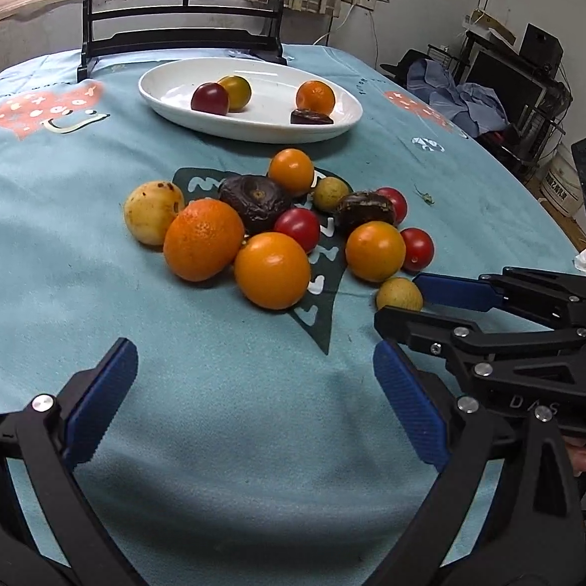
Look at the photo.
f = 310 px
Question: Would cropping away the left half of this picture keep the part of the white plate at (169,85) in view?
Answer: no

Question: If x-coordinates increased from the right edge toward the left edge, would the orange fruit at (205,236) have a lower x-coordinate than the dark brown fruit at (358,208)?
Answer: no

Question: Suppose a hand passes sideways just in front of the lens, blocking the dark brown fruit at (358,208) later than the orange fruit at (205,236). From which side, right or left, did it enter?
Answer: left

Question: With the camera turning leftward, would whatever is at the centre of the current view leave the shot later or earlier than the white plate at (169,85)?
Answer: earlier

